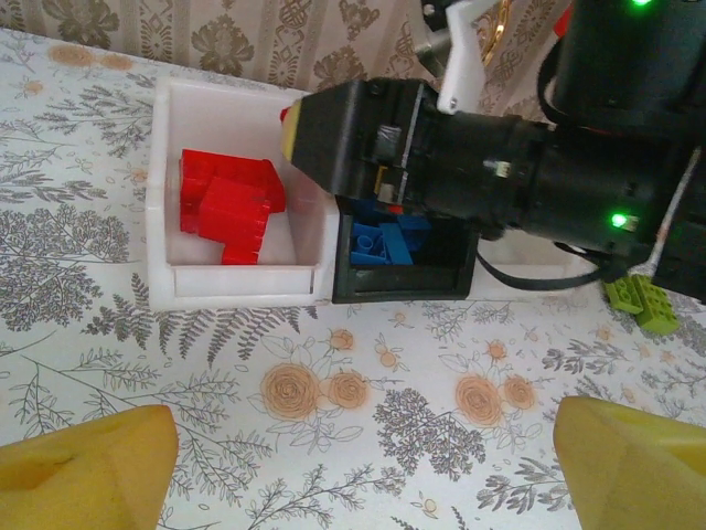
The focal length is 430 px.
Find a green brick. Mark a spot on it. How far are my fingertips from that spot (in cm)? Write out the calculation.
Where the fingertips would meet: at (365, 423), depth ~ 9.4 cm
Green brick: at (658, 319), depth ~ 43.9 cm
Ahead = object depth - fingertip depth = 43.9 - 9.4 = 34.5 cm
Right of the fingertips ~ 30.9 cm
Down from the fingertips ~ 2.1 cm
Distance = sqrt(ahead**2 + right**2 + down**2) = sqrt(34.5**2 + 30.9**2 + 2.1**2) = 46.4 cm
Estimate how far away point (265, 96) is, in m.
0.357
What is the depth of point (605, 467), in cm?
7.6
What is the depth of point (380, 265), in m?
0.325
